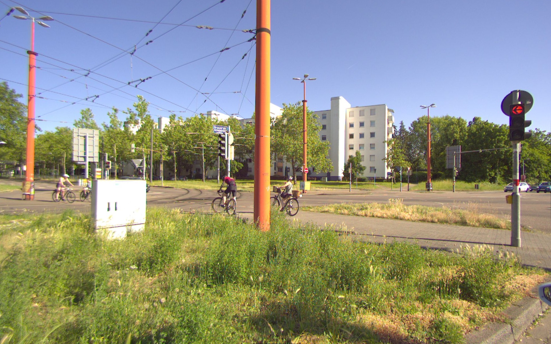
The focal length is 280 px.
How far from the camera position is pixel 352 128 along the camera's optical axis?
239 feet

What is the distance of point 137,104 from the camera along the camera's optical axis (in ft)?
147

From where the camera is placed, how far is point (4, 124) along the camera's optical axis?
5431cm

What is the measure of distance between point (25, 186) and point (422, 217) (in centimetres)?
2492

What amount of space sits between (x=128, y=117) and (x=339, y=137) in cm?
4719

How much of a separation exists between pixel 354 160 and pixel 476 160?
88.2 feet

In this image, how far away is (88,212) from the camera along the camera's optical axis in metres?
6.63

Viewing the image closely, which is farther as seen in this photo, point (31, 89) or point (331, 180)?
point (331, 180)

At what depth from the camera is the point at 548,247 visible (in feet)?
20.3

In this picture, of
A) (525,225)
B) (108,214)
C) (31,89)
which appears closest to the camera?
(108,214)

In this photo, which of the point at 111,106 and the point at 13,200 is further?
the point at 111,106

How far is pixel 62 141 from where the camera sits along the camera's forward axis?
64.1 meters

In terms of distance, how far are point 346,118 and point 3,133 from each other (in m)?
73.9

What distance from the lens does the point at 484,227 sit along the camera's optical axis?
870 centimetres

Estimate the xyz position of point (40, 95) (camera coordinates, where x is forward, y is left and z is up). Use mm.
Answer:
(20617, 16981, 5278)

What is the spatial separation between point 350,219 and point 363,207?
274 cm

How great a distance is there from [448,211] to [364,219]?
3.14 m

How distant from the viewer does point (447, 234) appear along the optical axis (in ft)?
24.5

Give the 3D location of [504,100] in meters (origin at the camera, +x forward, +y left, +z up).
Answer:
(6.86, -5.58, 1.67)

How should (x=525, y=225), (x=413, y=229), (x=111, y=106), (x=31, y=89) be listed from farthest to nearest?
(x=111, y=106), (x=31, y=89), (x=525, y=225), (x=413, y=229)

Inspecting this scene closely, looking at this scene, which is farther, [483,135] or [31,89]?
[483,135]

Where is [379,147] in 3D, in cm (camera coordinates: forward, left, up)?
(6965, -2557, 587)

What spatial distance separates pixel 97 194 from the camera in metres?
6.49
